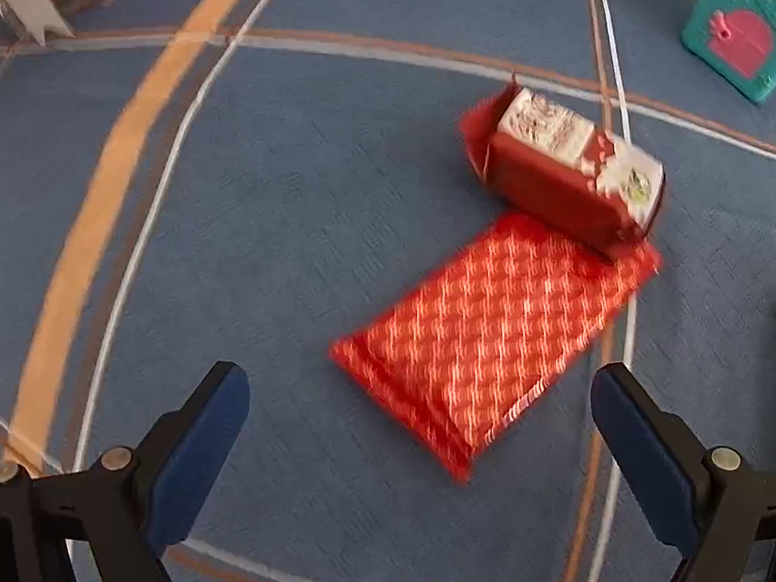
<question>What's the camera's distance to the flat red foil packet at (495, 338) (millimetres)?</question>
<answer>141 mm</answer>
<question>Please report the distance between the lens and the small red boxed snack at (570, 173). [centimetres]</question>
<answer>14.1 cm</answer>
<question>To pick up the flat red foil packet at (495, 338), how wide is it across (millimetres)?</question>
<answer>56 mm</answer>
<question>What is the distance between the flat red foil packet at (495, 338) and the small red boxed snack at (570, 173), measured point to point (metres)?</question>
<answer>0.061 m</answer>
